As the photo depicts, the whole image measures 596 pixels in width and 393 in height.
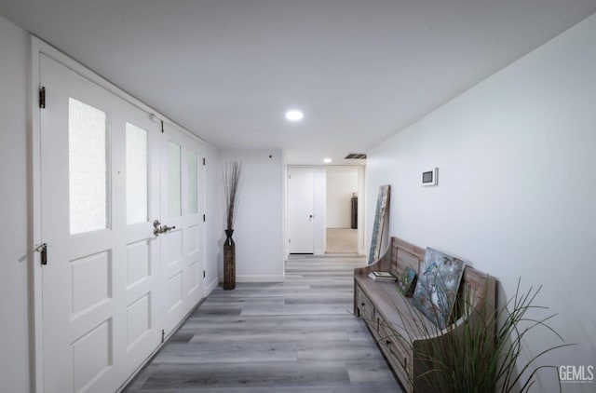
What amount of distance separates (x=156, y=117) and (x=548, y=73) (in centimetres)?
272

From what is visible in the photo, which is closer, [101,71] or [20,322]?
[20,322]

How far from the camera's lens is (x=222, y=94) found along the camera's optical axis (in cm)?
187

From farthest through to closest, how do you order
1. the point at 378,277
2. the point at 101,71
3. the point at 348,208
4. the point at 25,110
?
the point at 348,208, the point at 378,277, the point at 101,71, the point at 25,110

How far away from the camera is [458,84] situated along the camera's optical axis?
1685 millimetres

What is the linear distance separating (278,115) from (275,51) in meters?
1.03

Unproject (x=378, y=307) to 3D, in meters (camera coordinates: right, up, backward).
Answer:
(0.68, -0.93, -2.11)

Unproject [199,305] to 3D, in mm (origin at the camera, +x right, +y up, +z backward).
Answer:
(-1272, -1417, -3248)

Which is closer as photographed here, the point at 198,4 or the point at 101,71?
the point at 198,4

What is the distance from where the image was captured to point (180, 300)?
2770 mm

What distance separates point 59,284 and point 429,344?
2117mm

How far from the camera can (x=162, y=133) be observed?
240 centimetres

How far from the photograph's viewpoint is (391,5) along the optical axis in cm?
99

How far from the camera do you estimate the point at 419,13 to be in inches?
40.6

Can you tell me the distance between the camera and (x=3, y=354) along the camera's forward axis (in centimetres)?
107

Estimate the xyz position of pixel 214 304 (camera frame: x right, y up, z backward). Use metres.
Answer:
(-1.10, -1.42, -3.31)

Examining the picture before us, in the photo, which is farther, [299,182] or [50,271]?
[299,182]

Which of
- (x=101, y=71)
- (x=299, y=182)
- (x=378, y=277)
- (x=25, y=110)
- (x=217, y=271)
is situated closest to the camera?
(x=25, y=110)

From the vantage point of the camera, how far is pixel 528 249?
1315 millimetres

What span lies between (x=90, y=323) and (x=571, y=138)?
2760 millimetres

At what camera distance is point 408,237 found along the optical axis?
272cm

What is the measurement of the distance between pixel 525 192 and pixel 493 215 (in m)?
0.25

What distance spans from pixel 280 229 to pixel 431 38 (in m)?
3.38
